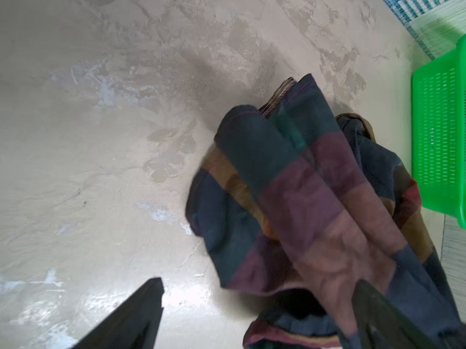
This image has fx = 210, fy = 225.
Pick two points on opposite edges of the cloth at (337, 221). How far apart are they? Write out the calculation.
Real size: about 26.2 cm
Edge pixels: (218, 274), (417, 186)
Size in the image = sqrt((417 - 218)^2 + (274 - 186)^2) = 218 px
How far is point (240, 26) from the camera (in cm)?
26.1
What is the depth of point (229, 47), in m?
0.253
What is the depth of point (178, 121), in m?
0.224
